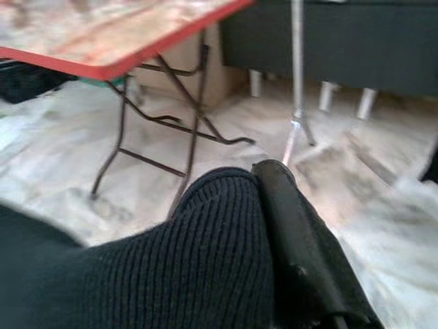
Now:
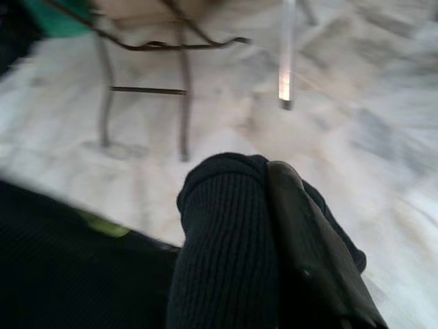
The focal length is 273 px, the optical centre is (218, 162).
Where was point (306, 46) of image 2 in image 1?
[302, 162]
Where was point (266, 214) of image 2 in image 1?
on the gripper
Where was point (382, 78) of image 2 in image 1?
[363, 214]
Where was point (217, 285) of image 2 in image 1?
on the gripper
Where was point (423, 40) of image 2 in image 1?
[401, 190]
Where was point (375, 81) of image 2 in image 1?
[356, 214]
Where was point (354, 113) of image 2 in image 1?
hidden
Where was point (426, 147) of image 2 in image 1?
[392, 294]
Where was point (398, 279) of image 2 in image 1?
out of view
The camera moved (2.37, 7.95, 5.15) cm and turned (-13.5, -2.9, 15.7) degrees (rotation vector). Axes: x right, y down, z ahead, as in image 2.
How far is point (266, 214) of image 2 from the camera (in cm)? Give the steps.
In image 1: it moves with the camera, so can't triangulate
Estimated depth ≈ 6.8 cm
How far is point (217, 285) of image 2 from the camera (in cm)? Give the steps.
In image 1: it moves with the camera, so can't triangulate
Estimated depth ≈ 5.6 cm
